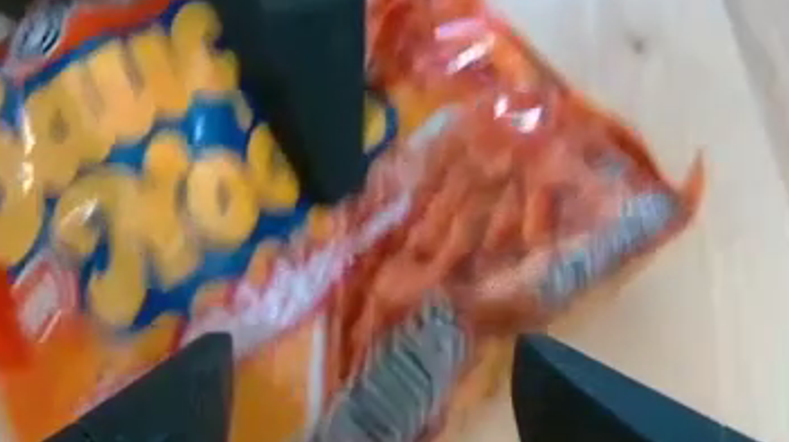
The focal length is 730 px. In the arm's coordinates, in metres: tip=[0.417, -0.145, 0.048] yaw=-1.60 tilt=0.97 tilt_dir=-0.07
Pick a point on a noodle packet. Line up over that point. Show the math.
Noodle packet: at (131, 235)
Spot straight below the gripper: (359, 393)
Error right in the picture ≈ -0.037 m
Error up in the picture ≈ 0.017 m
Picture right, in the arm's axes = (cos(yaw), sin(yaw)) = (cos(-1.60), sin(-1.60)) = (-0.029, -1.000)
Picture up, in the arm's axes = (-sin(yaw), cos(yaw)) = (1.000, -0.029)
Move = error right × picture right + error up × picture up = -0.037 × (-0.029, -1.000) + 0.017 × (1.000, -0.029) = (0.018, 0.037) m
Target = tip + move = (0.417, -0.145) + (0.018, 0.037) = (0.435, -0.108) m
Distance to move = √(0.018² + 0.037²) = 0.041 m
Lined up already (within 0.02 m)? 0.041 ≥ 0.02, so no
